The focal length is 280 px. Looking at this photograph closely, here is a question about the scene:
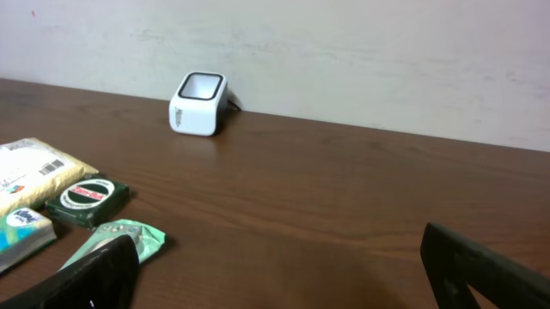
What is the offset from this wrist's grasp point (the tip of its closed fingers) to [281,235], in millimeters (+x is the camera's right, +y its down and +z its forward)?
(11, 60, 227)

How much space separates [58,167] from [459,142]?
0.677 m

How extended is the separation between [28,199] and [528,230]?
60.2cm

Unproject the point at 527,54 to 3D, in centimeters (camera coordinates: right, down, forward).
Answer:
(43.6, -16.9, 47.3)

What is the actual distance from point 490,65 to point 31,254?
0.715 metres

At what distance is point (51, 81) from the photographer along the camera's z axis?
700 mm

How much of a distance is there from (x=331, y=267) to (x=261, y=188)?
0.147 m

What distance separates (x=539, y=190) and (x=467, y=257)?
51.1 centimetres

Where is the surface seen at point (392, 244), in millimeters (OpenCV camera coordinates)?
(138, 105, 319)

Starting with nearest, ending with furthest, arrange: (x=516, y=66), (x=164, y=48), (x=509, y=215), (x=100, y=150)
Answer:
(x=509, y=215)
(x=100, y=150)
(x=516, y=66)
(x=164, y=48)

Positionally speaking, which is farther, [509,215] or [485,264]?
[509,215]

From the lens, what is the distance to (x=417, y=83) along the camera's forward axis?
0.531m

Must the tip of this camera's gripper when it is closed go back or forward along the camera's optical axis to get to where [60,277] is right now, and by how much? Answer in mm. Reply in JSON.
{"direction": "back", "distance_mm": 31}

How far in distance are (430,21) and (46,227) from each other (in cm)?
61.8

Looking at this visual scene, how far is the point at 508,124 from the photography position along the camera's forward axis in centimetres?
53.2

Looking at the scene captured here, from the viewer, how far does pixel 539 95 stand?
19.64 inches

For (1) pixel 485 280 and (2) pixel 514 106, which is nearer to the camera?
(1) pixel 485 280

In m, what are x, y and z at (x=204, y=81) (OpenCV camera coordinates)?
(-0.131, -0.137, 0.536)

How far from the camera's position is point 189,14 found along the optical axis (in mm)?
555

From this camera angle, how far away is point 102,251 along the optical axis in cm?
7.6

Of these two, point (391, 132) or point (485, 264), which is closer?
point (485, 264)

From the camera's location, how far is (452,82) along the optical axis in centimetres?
51.7

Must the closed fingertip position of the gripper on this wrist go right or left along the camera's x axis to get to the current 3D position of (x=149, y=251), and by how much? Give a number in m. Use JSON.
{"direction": "left", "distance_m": 0.122}

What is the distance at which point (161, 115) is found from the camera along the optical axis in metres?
0.585

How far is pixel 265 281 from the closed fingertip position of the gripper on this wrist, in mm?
197

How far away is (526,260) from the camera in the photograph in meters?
0.310

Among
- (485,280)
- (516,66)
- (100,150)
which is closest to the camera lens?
(485,280)
